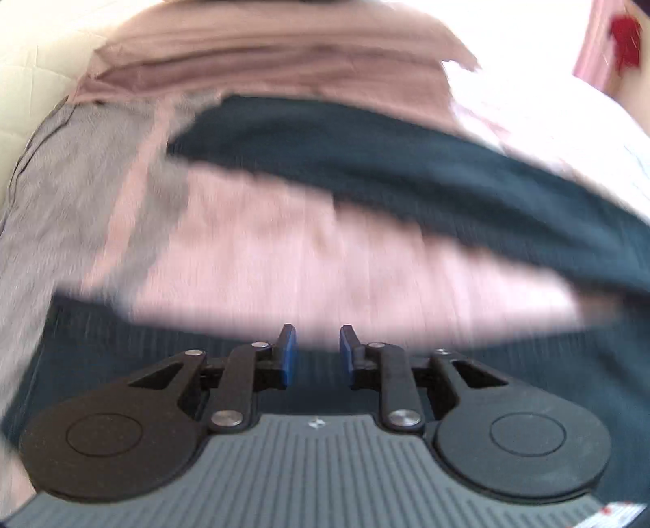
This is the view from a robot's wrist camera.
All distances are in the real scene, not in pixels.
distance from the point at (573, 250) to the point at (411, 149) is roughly 241 mm
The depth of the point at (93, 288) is 228 mm.
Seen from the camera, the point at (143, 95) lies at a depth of 444 mm.
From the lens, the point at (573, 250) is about 262 mm away.
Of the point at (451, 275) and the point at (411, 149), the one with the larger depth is the point at (411, 149).
